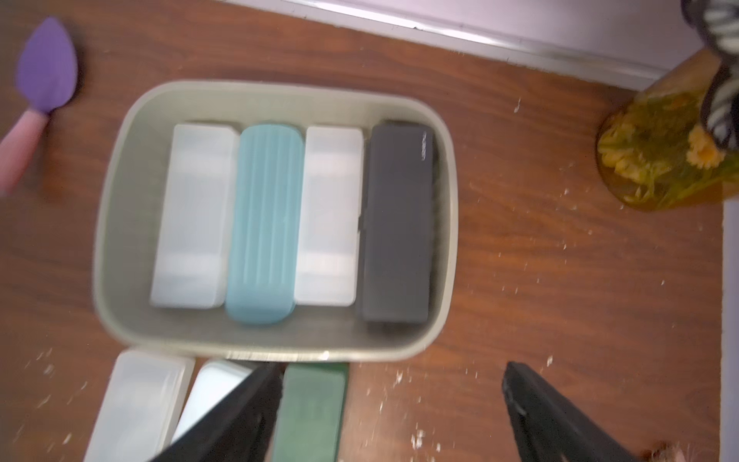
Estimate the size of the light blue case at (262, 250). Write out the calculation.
Actual span ≈ 21.8 cm
Edge pixels: (258, 323), (271, 124)
Span in the image = √((271 − 258)² + (323 − 124)²) = 199 px
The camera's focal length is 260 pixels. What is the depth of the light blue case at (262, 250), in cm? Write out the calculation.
Depth = focal length × actual span ÷ span in the image = 260 × 21.8 ÷ 199 = 28.5 cm
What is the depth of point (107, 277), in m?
0.260
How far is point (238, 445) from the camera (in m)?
0.072
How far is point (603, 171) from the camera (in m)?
0.350
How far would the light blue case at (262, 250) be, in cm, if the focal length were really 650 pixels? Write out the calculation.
Depth = focal length × actual span ÷ span in the image = 650 × 21.8 ÷ 199 = 71.2 cm
